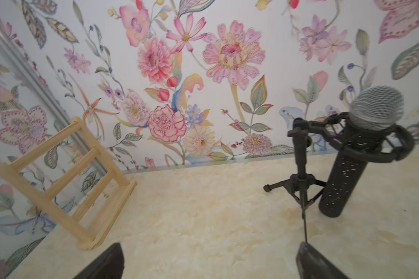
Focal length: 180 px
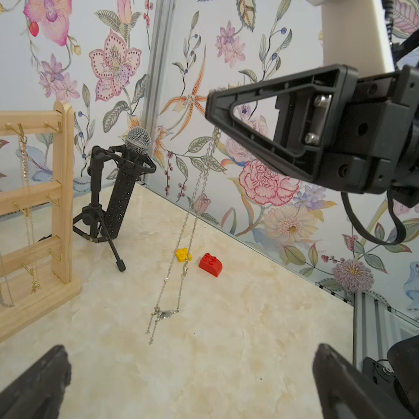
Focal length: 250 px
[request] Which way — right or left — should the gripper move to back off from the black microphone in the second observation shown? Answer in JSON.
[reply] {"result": "right"}
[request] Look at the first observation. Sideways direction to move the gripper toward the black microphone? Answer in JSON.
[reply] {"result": "right"}
